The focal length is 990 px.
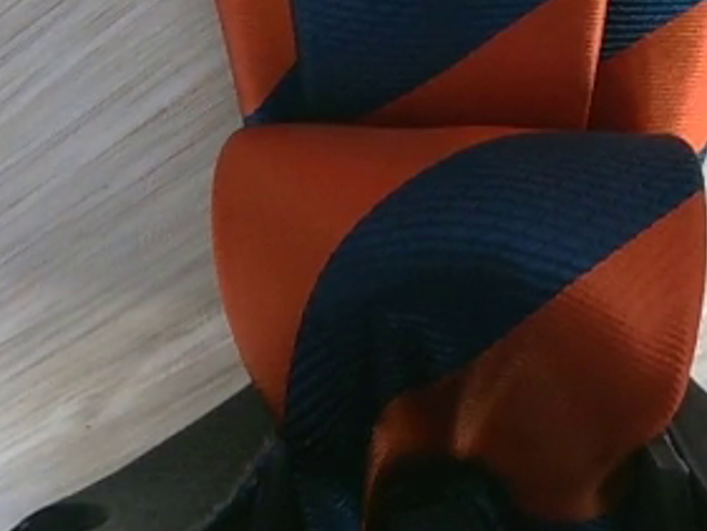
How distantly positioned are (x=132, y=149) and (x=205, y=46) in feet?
0.067

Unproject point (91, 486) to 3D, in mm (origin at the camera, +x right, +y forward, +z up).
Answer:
(-9, 36, -7)

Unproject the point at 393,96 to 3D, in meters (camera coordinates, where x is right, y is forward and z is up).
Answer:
(0.004, 0.100, 0.017)

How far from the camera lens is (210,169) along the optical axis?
134mm

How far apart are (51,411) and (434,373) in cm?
10.4

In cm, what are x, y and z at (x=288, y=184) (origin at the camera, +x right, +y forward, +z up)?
(-0.6, 9.8, 0.8)

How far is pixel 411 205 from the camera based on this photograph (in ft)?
0.301

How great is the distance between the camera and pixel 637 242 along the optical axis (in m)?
0.089

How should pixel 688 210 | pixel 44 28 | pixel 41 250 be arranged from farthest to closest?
pixel 41 250 > pixel 44 28 > pixel 688 210

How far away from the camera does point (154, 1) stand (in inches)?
4.40

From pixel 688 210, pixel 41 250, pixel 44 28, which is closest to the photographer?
pixel 688 210

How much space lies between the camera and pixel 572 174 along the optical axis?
0.090m

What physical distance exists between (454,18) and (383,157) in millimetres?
15

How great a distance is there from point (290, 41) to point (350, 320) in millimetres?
29

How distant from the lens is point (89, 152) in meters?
0.131

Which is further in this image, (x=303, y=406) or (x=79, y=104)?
(x=79, y=104)

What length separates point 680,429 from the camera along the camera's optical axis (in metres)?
0.084

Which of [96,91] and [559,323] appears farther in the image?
[96,91]

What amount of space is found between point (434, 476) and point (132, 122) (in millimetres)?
58

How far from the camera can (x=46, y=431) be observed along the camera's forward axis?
7.42 inches

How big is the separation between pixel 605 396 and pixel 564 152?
0.91 inches

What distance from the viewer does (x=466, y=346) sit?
3.76 inches
